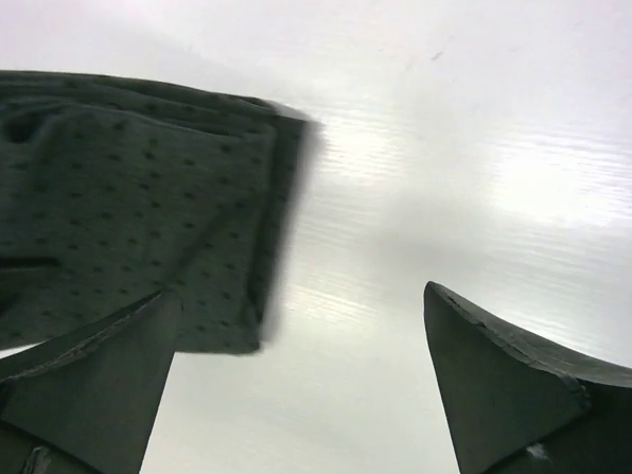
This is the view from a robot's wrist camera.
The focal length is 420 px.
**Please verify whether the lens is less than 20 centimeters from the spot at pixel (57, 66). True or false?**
false

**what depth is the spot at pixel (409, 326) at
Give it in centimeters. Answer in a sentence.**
Looking through the camera, the spot at pixel (409, 326) is about 29.8 centimeters away.

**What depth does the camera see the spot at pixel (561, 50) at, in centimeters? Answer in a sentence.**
The estimated depth of the spot at pixel (561, 50) from the camera is 24.2 centimeters.

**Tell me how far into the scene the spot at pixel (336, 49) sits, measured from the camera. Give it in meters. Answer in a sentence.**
In this image, the depth of the spot at pixel (336, 49) is roughly 0.283 meters.

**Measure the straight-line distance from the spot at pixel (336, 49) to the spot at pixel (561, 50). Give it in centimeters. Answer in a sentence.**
Going straight from the spot at pixel (336, 49) to the spot at pixel (561, 50) covers 13.6 centimeters.

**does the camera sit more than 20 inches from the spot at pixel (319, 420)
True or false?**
false

